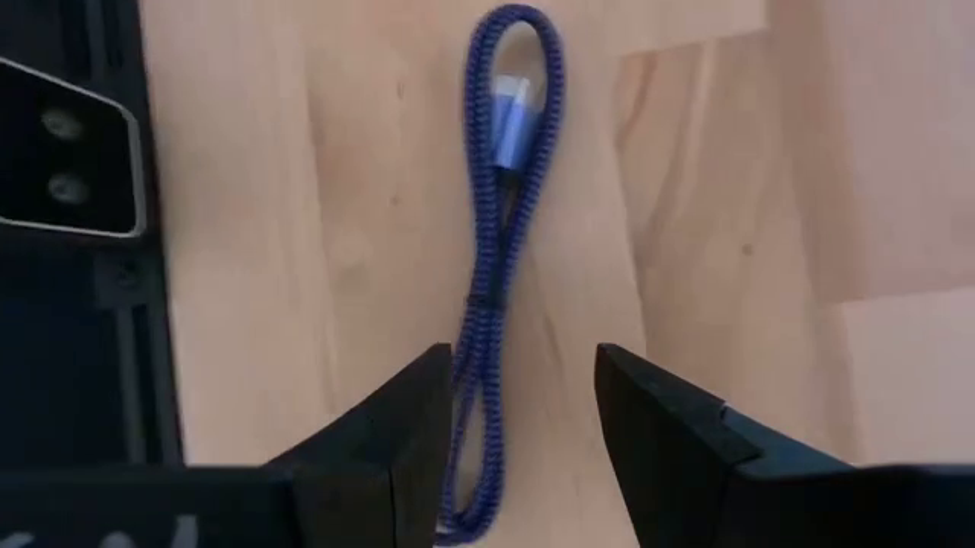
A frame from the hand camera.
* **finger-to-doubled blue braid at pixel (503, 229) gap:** 4 centimeters
